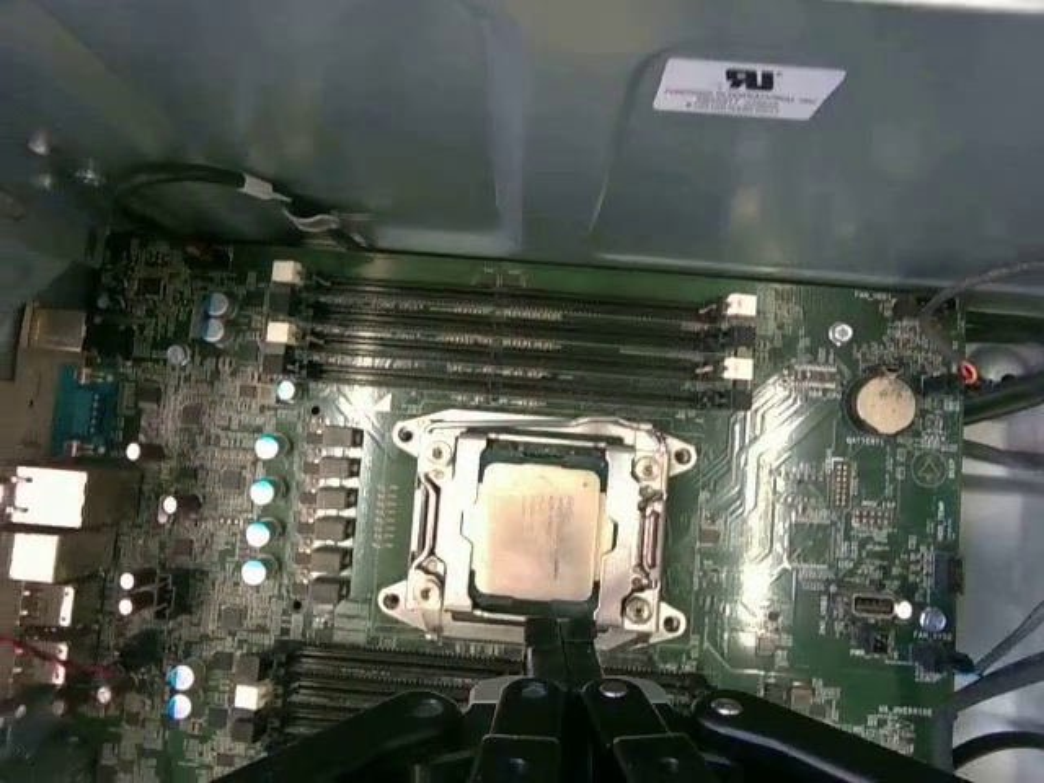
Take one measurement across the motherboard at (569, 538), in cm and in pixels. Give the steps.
Actual size ~ 27.9 cm
Opposite edges: (130, 509), (960, 564)
Apparent size = sqrt((960 - 130)**2 + (564 - 509)**2) = 832 px
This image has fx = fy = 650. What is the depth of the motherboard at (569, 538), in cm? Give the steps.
Depth = focal length * actual size / apparent size = 650 * 27.9 / 832 = 21.8 cm
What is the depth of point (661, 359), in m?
0.220
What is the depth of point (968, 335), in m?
0.235
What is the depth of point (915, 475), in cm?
21.9
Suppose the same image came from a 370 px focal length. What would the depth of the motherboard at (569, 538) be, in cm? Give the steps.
Depth = focal length * actual size / apparent size = 370 * 27.9 / 832 = 12.4 cm
